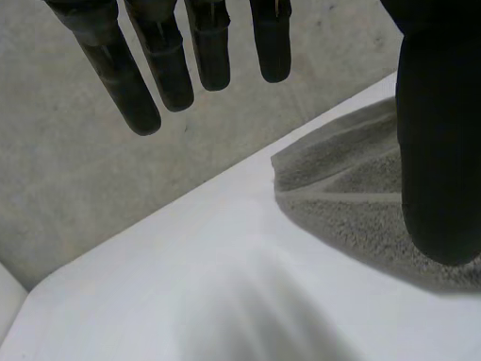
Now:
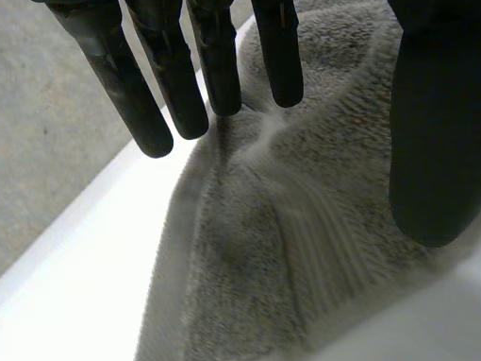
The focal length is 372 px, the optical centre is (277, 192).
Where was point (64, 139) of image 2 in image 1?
[199, 138]
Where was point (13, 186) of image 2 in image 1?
[146, 165]
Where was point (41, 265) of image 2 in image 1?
[157, 242]
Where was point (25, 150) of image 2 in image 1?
[166, 138]
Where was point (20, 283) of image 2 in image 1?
[134, 252]
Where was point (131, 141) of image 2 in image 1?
[251, 156]
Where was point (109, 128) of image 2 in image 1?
[237, 139]
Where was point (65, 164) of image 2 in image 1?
[191, 160]
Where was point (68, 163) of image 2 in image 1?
[194, 160]
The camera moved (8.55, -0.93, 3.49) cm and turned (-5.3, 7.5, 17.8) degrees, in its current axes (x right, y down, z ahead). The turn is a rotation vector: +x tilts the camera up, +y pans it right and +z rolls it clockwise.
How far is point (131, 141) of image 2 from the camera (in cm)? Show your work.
Match in image 1: (251, 156)
Lens distortion: small
Corrected for the turn = (251, 156) rotated by (5.3, -7.5, -17.8) degrees = (186, 138)
Parallax in x = 186 - 131 = 55 px
Pixels from centre = 186 - 277 = -91 px
Depth = (focal length · move right - pixels from centre · move ahead) / parallax = (372 · 8.55 - (-91) · 3.49) / 55 = (3180.6 - (-317.59)) / 55 = 3498.19 / 55 = 63.6 cm
